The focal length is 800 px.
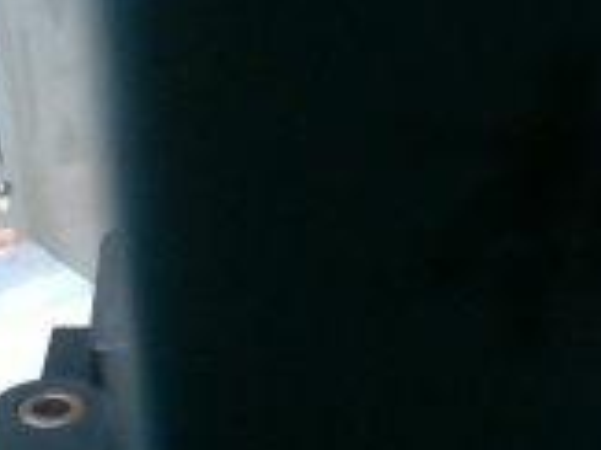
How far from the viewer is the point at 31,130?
393 millimetres

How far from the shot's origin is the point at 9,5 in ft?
1.228

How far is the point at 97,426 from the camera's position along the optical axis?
0.250 ft

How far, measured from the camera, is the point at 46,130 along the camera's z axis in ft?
1.243

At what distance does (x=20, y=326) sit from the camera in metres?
0.354

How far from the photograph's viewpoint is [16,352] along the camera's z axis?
1.090 feet

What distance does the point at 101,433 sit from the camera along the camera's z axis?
0.076 m

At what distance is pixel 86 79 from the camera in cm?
33.7

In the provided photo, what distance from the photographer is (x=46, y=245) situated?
41.7 centimetres
